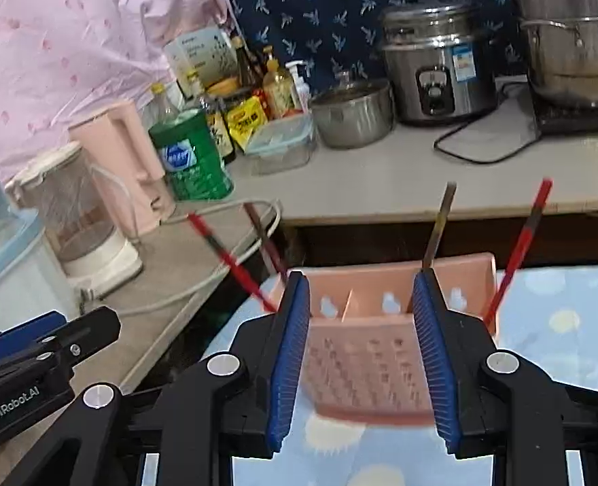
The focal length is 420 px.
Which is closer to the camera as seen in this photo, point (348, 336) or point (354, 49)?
point (348, 336)

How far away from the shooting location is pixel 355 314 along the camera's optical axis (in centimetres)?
36.8

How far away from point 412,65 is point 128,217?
24.61 inches

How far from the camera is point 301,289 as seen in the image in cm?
11.7

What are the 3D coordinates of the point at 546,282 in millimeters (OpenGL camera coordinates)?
(289, -56, -438)

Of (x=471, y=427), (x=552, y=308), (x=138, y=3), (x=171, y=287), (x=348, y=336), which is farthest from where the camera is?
(x=138, y=3)

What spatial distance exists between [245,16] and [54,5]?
65.2cm

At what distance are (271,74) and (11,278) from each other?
33.35 inches

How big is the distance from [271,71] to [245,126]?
0.171 metres

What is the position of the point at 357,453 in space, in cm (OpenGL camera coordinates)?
(4.7, -19.8, -35.7)

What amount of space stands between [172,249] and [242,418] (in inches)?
25.22

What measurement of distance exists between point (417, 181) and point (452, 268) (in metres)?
0.381

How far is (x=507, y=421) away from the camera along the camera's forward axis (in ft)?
0.213

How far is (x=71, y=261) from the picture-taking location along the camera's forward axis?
0.626m

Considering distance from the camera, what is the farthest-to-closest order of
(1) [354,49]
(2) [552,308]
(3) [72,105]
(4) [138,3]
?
1. (1) [354,49]
2. (4) [138,3]
3. (3) [72,105]
4. (2) [552,308]

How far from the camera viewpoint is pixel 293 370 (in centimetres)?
9.5

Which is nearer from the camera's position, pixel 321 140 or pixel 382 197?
pixel 382 197

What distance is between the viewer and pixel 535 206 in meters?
0.272

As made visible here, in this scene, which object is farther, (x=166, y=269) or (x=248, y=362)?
(x=166, y=269)

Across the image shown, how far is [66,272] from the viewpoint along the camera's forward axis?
62.6 centimetres

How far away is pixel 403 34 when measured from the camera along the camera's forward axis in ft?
2.461

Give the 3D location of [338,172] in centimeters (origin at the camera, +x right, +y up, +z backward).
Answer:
(7.5, 13.4, -80.1)

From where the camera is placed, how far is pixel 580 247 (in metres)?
0.613
